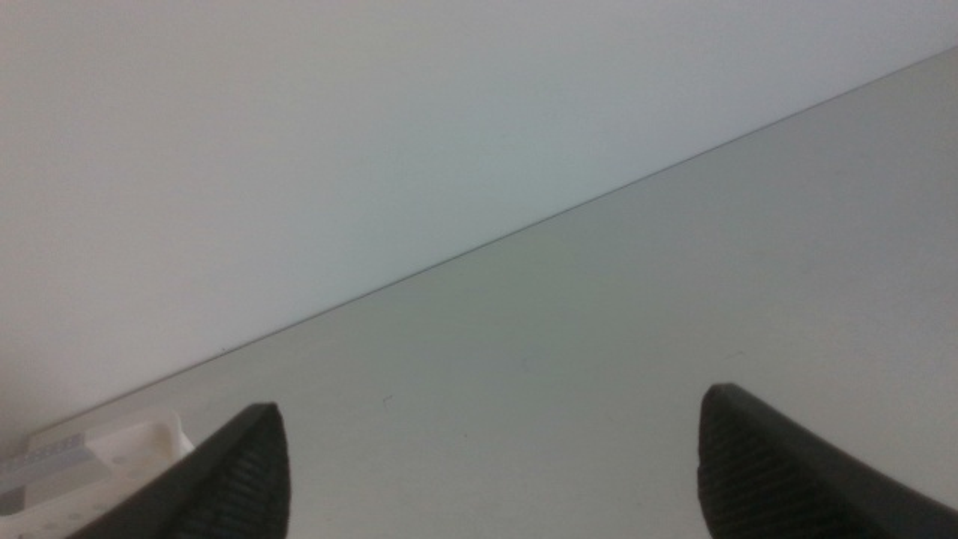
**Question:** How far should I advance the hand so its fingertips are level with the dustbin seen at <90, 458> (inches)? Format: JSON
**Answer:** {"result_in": 9.6}

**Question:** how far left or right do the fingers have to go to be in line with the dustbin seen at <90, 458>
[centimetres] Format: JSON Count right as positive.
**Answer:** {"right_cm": -23.9}

